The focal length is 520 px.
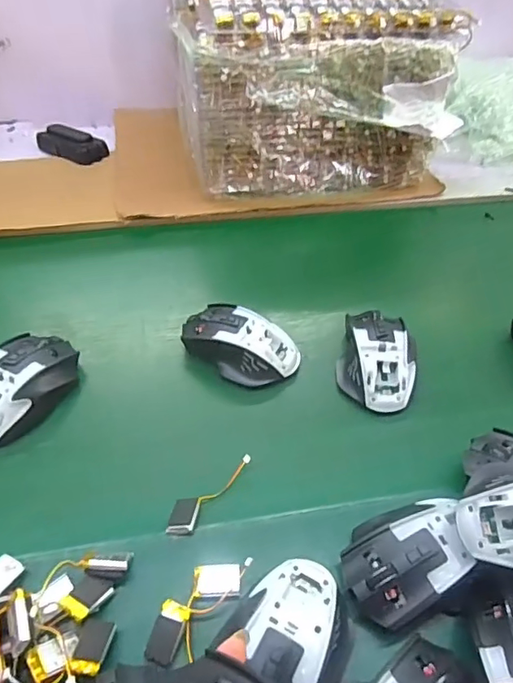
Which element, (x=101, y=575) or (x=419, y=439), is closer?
(x=101, y=575)

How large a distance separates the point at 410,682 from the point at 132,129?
2.516ft

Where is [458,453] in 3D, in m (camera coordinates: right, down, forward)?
(0.167, 0.093, 0.427)

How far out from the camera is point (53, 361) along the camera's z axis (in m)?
0.482

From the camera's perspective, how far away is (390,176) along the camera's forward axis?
0.696 meters

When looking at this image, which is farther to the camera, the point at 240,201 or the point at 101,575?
the point at 240,201

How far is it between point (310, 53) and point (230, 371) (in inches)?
13.97

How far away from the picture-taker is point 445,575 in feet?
1.108

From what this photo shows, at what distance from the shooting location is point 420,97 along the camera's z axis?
61.3cm

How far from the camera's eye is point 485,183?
0.757m

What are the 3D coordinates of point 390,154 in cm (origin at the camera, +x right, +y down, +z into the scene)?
(17.4, -24.1, 67.5)

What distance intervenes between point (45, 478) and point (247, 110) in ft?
1.434

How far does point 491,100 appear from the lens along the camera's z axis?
2.541 feet

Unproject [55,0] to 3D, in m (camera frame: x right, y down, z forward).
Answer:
(-0.275, -0.468, 0.736)

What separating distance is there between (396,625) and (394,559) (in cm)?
4.0

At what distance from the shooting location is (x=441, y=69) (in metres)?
0.602

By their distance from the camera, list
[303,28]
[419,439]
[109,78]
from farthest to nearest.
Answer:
[109,78]
[303,28]
[419,439]

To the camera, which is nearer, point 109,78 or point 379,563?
point 379,563

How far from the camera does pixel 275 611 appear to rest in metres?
0.325

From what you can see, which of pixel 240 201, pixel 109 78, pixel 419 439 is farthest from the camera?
pixel 109 78

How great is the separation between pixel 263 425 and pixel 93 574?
186 millimetres

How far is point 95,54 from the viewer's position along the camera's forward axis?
788mm

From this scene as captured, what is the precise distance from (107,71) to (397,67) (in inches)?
17.65
